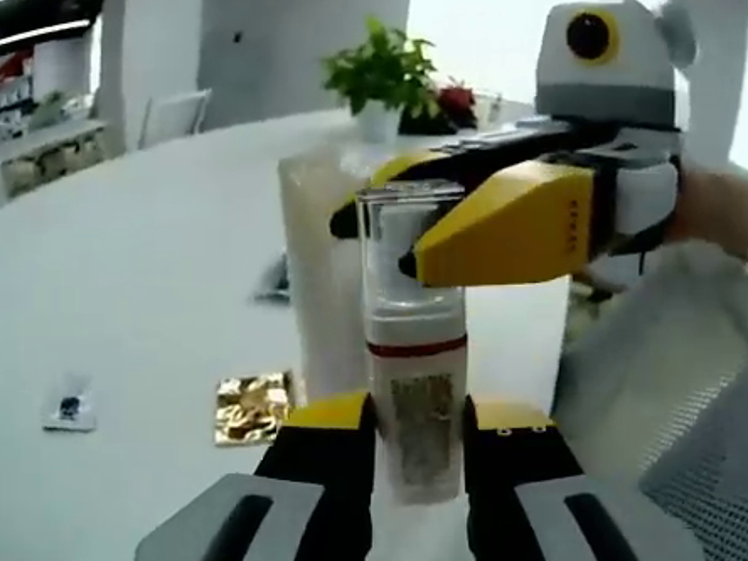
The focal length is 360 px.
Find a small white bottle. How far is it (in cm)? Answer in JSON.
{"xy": [413, 322], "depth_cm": 8.7}
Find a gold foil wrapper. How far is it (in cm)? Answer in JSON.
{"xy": [253, 403], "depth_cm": 22.8}
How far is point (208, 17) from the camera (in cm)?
237.7
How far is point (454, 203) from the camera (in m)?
0.083
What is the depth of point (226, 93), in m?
2.642
